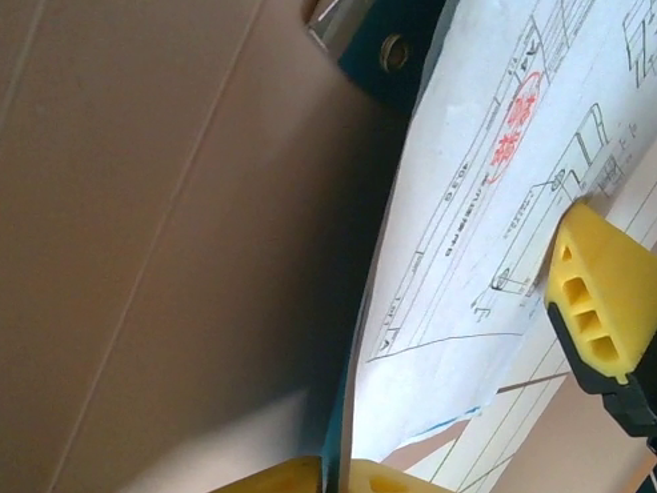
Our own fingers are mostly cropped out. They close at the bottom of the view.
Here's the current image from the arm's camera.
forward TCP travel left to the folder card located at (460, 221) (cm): 4.8
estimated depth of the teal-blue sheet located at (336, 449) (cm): 8.7
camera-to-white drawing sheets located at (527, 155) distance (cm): 13.4
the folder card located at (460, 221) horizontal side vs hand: right
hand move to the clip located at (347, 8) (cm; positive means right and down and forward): [0.2, -7.5, 1.1]
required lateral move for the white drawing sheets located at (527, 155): right
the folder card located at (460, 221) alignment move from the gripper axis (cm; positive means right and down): [3.0, -3.2]
